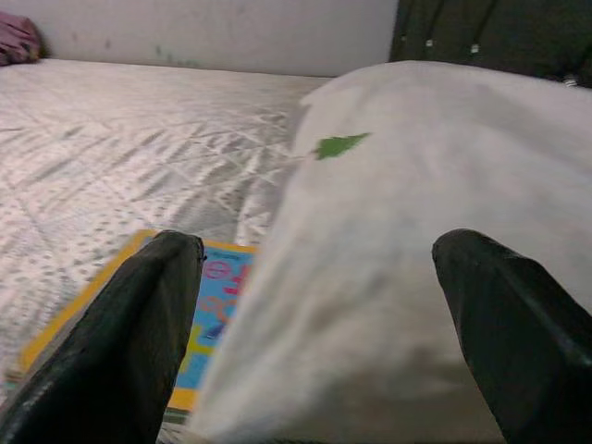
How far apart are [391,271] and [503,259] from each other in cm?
12.7

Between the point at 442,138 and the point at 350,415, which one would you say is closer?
the point at 350,415

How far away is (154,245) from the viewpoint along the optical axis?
82 millimetres

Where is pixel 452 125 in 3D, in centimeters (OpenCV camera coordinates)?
(11.1, -6.7, 26.8)

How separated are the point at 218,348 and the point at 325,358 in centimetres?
6.3

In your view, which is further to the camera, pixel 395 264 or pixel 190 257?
pixel 395 264

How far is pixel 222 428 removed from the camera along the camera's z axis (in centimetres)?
19.0

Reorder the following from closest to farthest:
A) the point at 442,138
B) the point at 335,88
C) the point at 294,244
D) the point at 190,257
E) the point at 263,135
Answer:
the point at 190,257 < the point at 294,244 < the point at 442,138 < the point at 335,88 < the point at 263,135

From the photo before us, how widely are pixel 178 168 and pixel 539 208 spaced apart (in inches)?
19.28

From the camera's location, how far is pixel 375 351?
19.2 cm

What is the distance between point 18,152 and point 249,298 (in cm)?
57.7

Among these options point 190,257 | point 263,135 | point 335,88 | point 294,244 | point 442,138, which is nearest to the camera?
point 190,257

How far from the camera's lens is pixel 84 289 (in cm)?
33.0

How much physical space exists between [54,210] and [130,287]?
0.455 meters

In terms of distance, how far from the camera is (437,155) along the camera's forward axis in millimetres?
243

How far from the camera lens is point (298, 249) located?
0.222 m

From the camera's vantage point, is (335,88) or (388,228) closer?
(388,228)

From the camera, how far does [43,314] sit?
0.304m

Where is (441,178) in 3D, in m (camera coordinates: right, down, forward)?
(0.088, -0.025, 0.228)

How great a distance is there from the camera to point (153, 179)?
53.4 cm

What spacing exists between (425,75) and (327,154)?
0.162 meters

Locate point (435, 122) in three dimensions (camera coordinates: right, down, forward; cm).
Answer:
(10.2, -7.1, 27.8)

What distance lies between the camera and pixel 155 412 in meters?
0.072
